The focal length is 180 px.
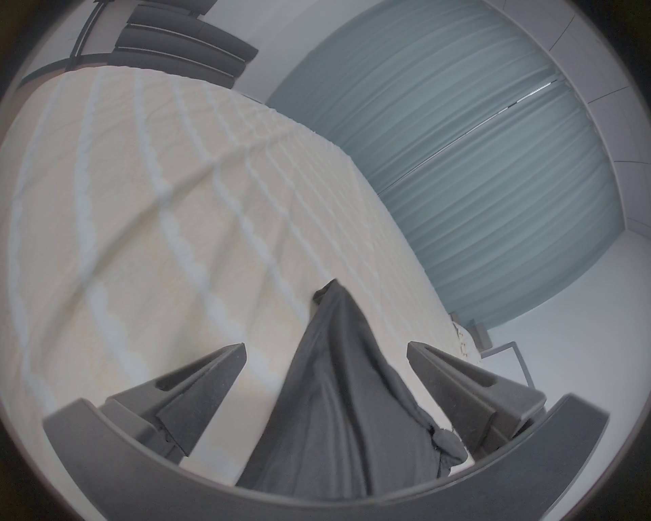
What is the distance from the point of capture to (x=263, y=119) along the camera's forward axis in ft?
1.17

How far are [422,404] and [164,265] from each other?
1.568 ft

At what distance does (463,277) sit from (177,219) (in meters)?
1.79

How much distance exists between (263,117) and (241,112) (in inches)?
3.42

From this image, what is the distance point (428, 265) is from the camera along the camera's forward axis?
1.41 metres

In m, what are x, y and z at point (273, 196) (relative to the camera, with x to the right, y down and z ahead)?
(-0.077, -0.094, 0.247)

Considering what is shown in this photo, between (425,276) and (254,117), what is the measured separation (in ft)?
3.76

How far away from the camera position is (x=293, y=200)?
0.937ft

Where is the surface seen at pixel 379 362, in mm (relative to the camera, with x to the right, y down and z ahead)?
(74, 137, 210)

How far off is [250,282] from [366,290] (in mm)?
222

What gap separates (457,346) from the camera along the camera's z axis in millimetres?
887

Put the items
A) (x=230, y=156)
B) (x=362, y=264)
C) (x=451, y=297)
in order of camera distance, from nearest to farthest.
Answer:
1. (x=230, y=156)
2. (x=362, y=264)
3. (x=451, y=297)

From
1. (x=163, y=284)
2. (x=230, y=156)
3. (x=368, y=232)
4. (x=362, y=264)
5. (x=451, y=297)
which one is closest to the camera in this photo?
(x=163, y=284)

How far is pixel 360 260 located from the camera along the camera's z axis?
1.197ft

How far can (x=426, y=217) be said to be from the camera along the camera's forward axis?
4.272ft

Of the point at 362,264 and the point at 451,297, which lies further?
the point at 451,297

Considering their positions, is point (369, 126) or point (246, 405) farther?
point (369, 126)

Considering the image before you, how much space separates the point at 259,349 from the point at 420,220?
151.8cm

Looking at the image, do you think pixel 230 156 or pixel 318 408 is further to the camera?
pixel 230 156

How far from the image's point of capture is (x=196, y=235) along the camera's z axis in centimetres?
13.6

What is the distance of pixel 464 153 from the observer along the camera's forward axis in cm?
99.9

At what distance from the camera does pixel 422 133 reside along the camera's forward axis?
1089mm

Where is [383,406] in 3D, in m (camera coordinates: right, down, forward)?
(0.079, 0.199, 0.189)
